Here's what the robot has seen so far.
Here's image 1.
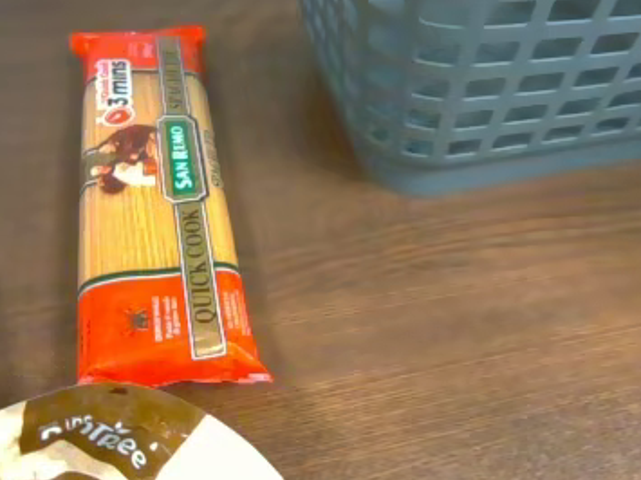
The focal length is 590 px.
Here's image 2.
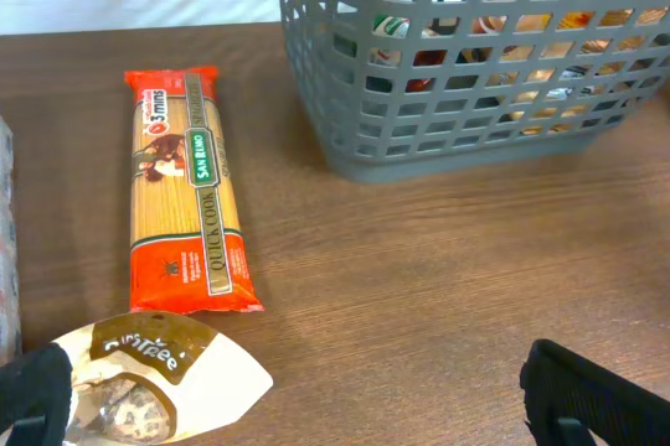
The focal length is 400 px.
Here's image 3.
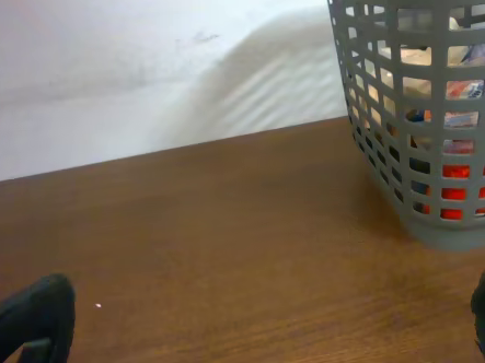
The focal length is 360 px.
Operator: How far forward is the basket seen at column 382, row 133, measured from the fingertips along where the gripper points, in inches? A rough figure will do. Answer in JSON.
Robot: {"value_in": 9}
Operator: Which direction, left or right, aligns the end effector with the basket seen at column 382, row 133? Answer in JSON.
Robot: {"value": "right"}
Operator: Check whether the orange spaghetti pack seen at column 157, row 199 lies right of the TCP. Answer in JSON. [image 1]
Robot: {"value": false}
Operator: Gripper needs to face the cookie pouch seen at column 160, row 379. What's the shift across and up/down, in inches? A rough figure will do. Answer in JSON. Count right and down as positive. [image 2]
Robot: {"right_in": -3, "down_in": 4}
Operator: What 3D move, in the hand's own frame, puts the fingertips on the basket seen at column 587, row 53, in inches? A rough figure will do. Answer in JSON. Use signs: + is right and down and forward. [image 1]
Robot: {"right_in": 5, "down_in": -1, "forward_in": 10}
